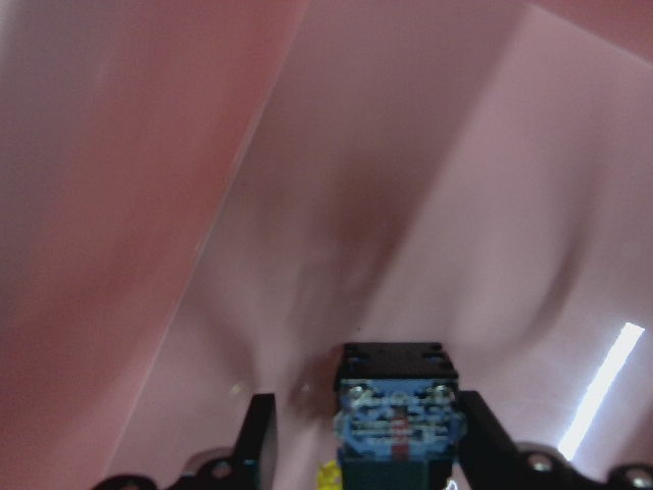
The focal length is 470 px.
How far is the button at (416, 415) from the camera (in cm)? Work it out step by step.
Real size ≈ 3.5 cm
Opposite edges: (337, 415), (466, 415)
Size in the image = 466 - 337 = 129 px
Depth = focal length · real size / size in the image = 470 · 3.5 / 129 = 12.8 cm
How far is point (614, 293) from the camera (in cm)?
14.9
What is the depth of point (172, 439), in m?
0.17
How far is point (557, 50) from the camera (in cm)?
13.8
